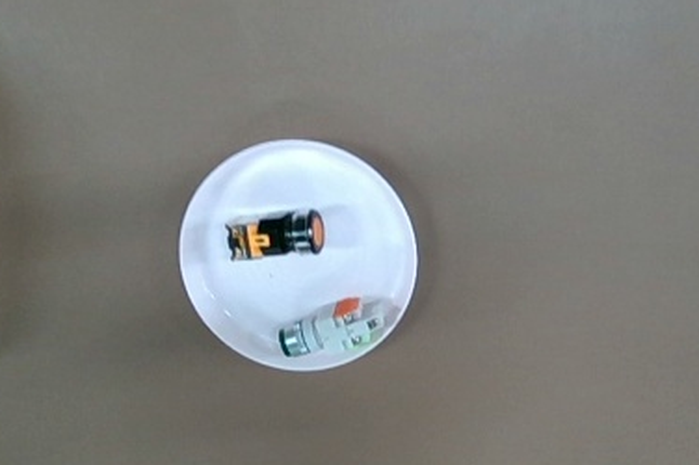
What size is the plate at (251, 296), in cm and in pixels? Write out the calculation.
Actual size ≈ 18.4 cm
Edges: (181, 255), (417, 255)
Size in the image = 417 - 181 = 236 px
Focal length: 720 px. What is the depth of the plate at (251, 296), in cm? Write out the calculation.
Distance from the camera = focal length * actual size / size in the image = 720 * 18.4 / 236 = 56.1 cm
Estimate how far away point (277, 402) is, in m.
0.601
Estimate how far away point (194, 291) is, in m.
0.565
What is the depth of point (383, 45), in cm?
53.6
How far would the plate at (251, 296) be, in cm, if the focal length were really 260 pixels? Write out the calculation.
Distance from the camera = focal length * actual size / size in the image = 260 * 18.4 / 236 = 20.3 cm
